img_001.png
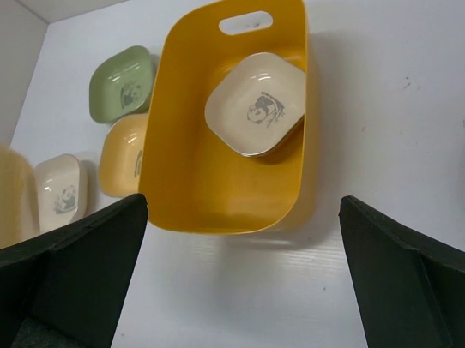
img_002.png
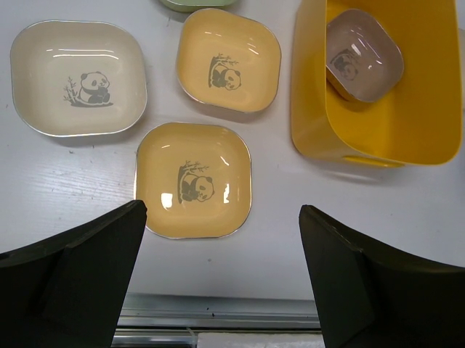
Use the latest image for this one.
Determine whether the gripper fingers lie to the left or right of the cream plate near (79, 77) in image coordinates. right
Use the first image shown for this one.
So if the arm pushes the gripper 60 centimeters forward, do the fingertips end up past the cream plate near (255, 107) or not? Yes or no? yes
